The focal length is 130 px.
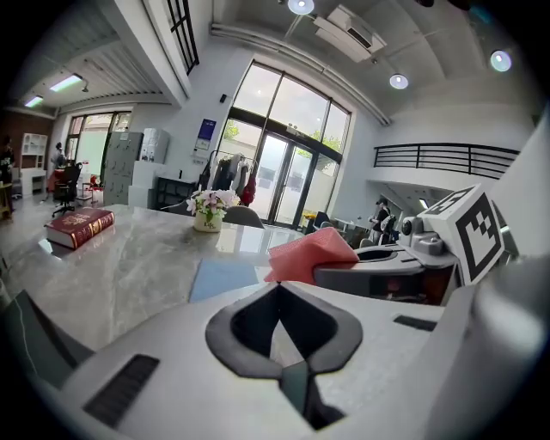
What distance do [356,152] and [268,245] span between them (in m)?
4.635

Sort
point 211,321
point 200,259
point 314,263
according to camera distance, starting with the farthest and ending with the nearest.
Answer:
point 200,259
point 314,263
point 211,321

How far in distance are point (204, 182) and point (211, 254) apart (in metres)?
2.655

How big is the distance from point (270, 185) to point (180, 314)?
349.3cm

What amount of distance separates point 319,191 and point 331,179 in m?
0.617

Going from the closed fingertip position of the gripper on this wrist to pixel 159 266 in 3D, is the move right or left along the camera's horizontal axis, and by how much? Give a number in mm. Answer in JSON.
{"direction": "left", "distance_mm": 295}

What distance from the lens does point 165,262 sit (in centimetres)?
26.8

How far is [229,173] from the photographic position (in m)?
2.575

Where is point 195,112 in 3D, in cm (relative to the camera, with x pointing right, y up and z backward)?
(-179.0, 237.9, -211.6)

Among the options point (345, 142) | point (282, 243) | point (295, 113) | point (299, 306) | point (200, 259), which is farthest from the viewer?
point (345, 142)

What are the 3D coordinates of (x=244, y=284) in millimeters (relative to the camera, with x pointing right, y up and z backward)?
(-76, -157, -286)

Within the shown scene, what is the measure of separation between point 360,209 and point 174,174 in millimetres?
5545

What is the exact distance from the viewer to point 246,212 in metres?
0.967

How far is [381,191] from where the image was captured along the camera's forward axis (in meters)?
4.339

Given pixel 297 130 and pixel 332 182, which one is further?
pixel 332 182

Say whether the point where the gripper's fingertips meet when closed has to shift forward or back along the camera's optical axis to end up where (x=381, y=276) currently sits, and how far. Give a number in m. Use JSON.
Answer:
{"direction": "back", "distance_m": 0.024}

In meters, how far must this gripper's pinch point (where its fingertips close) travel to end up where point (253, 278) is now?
0.242

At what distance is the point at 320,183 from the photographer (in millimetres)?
3838

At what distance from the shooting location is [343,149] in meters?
3.744

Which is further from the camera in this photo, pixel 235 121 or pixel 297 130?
pixel 297 130

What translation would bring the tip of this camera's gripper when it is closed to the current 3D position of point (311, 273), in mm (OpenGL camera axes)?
(31, -7, -25)

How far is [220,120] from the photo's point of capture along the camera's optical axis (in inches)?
93.56

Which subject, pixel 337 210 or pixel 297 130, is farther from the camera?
pixel 337 210

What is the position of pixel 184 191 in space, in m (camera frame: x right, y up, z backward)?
(-1.959, 0.598, -2.406)

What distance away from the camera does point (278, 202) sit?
3.557m

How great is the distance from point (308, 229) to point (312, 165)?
1891 mm

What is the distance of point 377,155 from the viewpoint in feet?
12.467
